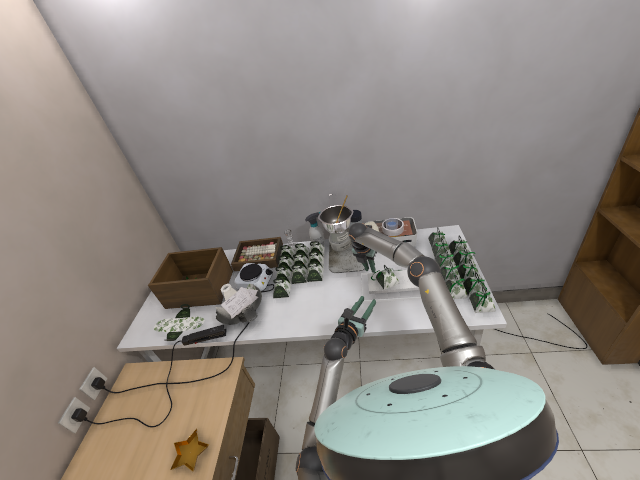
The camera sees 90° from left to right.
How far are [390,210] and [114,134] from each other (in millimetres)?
1296

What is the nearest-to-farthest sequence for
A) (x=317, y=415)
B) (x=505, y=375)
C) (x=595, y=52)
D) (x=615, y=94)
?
(x=505, y=375), (x=317, y=415), (x=595, y=52), (x=615, y=94)

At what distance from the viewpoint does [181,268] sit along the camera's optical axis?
1490mm

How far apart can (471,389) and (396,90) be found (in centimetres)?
114.8

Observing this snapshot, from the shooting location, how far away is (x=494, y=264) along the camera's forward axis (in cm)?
176.8

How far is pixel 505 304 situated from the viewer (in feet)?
6.348

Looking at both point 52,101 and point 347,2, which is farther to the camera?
point 52,101

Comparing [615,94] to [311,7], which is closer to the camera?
[311,7]

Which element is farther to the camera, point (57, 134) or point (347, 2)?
point (57, 134)

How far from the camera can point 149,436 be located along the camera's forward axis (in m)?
1.070

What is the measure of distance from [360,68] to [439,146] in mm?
464

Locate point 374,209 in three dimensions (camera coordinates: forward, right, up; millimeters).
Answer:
(1578, 269, 150)

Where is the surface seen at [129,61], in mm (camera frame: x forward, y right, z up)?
(1212, -721, 676)

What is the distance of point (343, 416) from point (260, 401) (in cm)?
153.9

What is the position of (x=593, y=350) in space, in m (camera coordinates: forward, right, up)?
(1.629, 1.392, -0.562)

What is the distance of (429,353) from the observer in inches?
70.01

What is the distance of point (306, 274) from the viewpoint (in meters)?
1.372

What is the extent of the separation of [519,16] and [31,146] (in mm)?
1670

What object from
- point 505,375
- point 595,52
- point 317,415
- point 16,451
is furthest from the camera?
point 595,52

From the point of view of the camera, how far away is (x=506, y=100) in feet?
4.056

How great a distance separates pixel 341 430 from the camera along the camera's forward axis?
35.9cm

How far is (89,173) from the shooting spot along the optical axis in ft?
4.134

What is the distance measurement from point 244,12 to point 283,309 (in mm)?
1075
